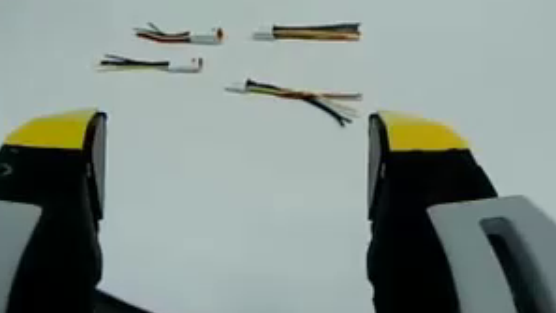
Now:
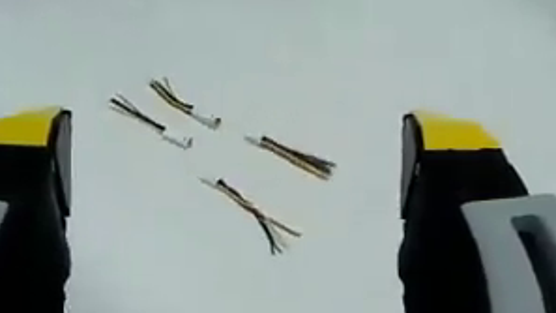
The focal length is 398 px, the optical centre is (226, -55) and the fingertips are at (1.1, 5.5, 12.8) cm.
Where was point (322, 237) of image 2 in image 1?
[381, 88]
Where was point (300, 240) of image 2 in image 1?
[362, 101]
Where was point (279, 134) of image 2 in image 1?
[287, 20]
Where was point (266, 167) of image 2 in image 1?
[289, 52]
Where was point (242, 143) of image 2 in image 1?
[253, 42]
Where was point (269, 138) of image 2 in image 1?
[280, 26]
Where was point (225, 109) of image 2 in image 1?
[220, 20]
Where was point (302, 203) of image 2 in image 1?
[343, 69]
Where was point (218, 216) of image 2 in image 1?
[257, 113]
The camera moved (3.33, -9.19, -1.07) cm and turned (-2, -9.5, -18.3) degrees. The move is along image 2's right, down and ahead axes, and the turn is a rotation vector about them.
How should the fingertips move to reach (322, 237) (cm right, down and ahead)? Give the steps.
In image 1: (381, 88)
Lens distortion: too large to triangulate
Estimated depth: about 21.9 cm
Right of the camera: about 6.8 cm
Down from the camera: about 20.6 cm
Offset = (right, down, depth) - fingertips = (6.8, 20.6, 21.9) - (1.1, 5.5, 12.8) = (5.7, 15.1, 9.1) cm
Between the fingers? no
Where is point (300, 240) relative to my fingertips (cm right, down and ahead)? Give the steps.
In image 1: (362, 101)
Lens distortion: too large to triangulate
Estimated depth: about 21.9 cm
Right of the camera: about 5.2 cm
Down from the camera: about 20.8 cm
Offset = (right, down, depth) - fingertips = (5.2, 20.8, 21.9) - (1.1, 5.5, 12.8) = (4.1, 15.3, 9.1) cm
Between the fingers? no
